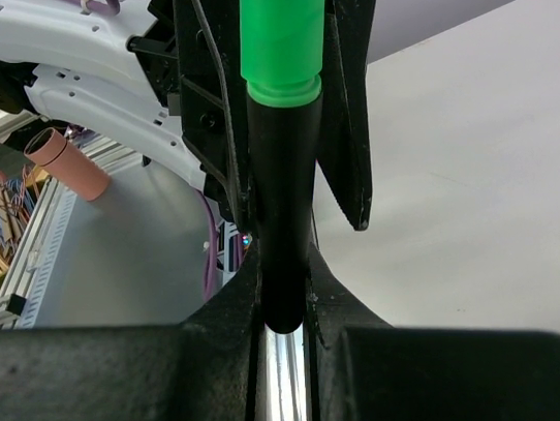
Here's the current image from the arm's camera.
- Given the spot at pixel (199,262) and the spot at pixel (101,49), return the one closer to the camera.
= spot at pixel (101,49)
- How far does the camera sit from the spot at pixel (96,238) in inches? Digits only.
= 26.7
- how far away is the spot at pixel (541,56) from the spot at pixel (101,49)
Answer in inches. Digits only.
= 19.8
- Camera-to-spot at pixel (352,60) range in inches? Digits only.
= 4.4
- Estimate the camera's range to the spot at pixel (143,100). Answer in inches. Digits only.
= 15.8
- camera to the spot at pixel (43,9) distance pls
Answer in inches. Digits only.
= 12.0
